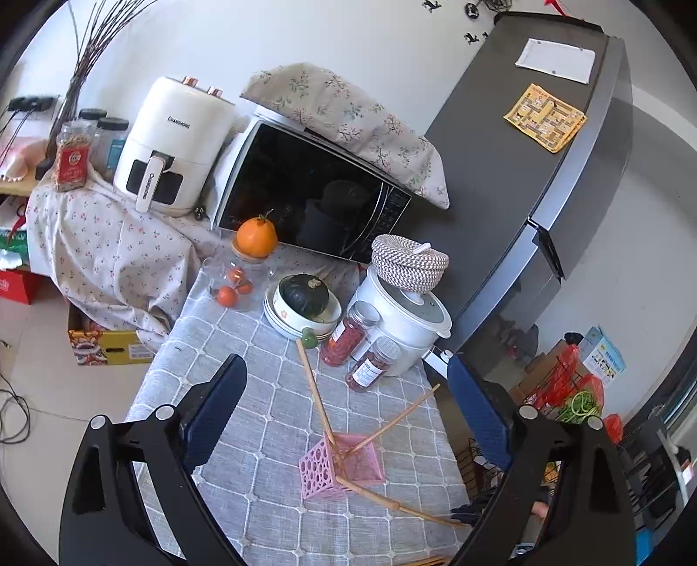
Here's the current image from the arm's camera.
For my lab report, what is the width of the dark squash at <306, 293> (centimetres)? Round it. Format: JSON

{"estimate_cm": 11}

What distance separates the dark squash at <306, 293> from the camera (centimetres)? Round it. Format: JSON

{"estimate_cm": 55}

Could you estimate how far the pink perforated holder at <364, 470> is from the camera (centimetres)? Round it. Format: JSON

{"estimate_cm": 29}

